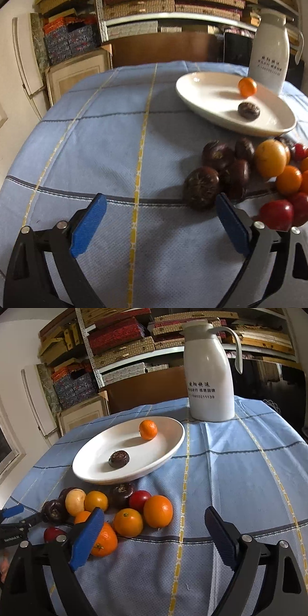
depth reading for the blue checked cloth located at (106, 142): 21cm
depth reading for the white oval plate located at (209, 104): 25cm
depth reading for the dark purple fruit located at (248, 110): 20cm
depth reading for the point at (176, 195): 14cm
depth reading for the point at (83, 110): 29cm
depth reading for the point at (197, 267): 9cm
